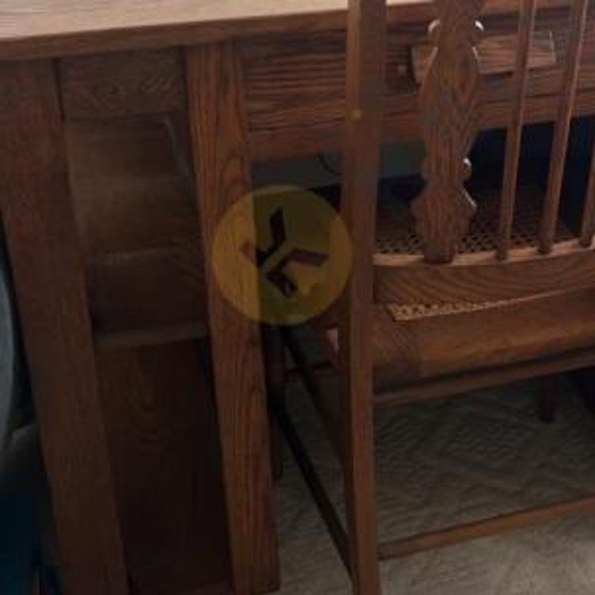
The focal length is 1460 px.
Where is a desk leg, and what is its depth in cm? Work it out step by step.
Position in the image: (230, 323)
Edges: (207, 48), (258, 594)
Size in the image = sqrt((258 - 207)^2 + (594 - 48)^2) = 548 px
True size: about 65.7 cm
Depth = focal length * true size / size in the image = 1460 * 65.7 / 548 = 175.0 cm
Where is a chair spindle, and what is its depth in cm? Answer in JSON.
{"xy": [521, 85], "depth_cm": 147.7}
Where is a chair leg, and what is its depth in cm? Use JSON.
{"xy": [368, 562], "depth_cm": 169.9}
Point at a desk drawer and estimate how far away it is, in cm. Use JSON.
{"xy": [319, 77], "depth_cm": 165.2}
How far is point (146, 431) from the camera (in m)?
2.00
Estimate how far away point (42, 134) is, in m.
1.55
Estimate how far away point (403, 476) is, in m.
2.17
